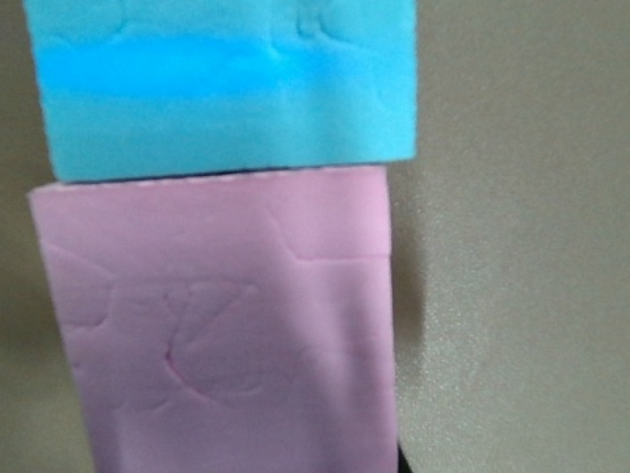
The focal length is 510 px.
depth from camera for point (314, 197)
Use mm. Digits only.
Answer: 89
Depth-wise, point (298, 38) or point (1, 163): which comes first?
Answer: point (298, 38)
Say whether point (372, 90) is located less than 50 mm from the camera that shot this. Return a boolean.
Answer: false
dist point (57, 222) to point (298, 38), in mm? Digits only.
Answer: 51
